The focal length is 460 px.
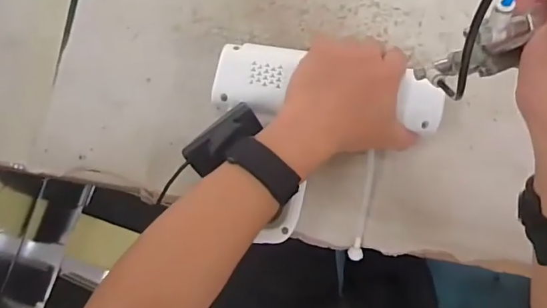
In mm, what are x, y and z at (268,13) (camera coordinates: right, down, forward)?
(-5, -149, 489)

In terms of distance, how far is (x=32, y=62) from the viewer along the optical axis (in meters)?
0.50

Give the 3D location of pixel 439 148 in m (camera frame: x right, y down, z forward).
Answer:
(0.168, -0.006, 0.466)

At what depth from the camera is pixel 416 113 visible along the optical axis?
16.53 inches

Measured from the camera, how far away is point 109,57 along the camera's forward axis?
1.605 feet

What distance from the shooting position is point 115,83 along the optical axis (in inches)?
19.28

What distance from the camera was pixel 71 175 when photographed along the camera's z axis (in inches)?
19.02

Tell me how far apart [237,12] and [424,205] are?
0.28 metres

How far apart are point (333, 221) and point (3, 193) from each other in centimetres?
68.1

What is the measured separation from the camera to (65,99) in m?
0.49

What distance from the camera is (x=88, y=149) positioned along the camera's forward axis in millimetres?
483

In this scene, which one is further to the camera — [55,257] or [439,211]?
[55,257]

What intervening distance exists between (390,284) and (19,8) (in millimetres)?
606

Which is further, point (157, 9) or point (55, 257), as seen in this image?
point (55, 257)

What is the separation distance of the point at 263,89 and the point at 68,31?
240 mm

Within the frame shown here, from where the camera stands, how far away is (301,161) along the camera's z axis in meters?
0.35

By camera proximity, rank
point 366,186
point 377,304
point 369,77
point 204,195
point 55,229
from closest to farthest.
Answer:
point 204,195
point 369,77
point 366,186
point 377,304
point 55,229

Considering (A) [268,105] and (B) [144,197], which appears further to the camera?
(B) [144,197]

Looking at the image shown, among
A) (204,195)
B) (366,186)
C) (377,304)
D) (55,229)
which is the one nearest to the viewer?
(204,195)

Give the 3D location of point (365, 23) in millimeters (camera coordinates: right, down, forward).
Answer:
(97, -138, 483)

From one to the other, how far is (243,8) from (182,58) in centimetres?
8.4

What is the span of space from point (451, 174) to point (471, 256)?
8.2 centimetres

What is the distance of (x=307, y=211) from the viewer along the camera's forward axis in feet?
1.50
